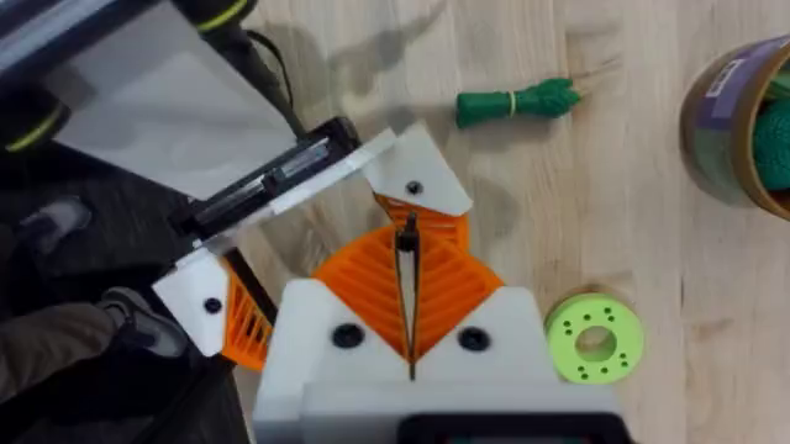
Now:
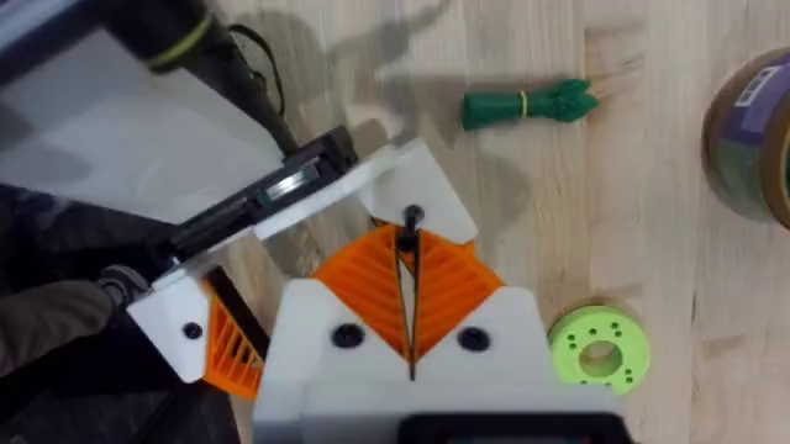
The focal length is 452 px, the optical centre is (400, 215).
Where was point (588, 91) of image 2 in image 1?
[571, 88]
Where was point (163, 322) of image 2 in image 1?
[185, 299]
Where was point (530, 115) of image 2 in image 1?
[518, 111]
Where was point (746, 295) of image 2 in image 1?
[731, 278]
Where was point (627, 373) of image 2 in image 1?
[622, 357]
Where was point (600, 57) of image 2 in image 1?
[581, 58]
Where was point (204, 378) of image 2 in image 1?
[222, 352]
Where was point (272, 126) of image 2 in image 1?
[285, 112]
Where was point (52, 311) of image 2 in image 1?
[55, 333]
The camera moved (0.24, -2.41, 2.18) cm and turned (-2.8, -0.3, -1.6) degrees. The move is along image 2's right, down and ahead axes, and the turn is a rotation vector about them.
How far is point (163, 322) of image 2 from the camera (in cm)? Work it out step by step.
Match in image 1: (185, 299)
Lens distortion: small
Corrected for the turn = (185, 299) rotated by (2.8, 0.3, 1.6) degrees = (188, 270)
Disparity in y = 270 - 322 = -52 px
Pixels from centre = 270 - 215 = 55 px
Depth = (focal length * move down - pixels from centre * move ahead) / disparity = (452 * (-2.41) - 55 * 2.18) / (-52) = (-1089.32 - 119.9) / (-52) = -1209.22 / (-52) = 23.3 cm
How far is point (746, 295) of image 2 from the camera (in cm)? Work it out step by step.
Match in image 1: (731, 278)
Lens distortion: small
Corrected for the turn = (731, 278) rotated by (2.8, 0.3, 1.6) degrees = (731, 265)
Disparity in y = 265 - 295 = -30 px
Pixels from centre = 265 - 215 = 50 px
Depth = (focal length * move down - pixels from centre * move ahead) / disparity = (452 * (-2.41) - 50 * 2.18) / (-30) = (-1089.32 - 109) / (-30) = -1198.32 / (-30) = 39.9 cm
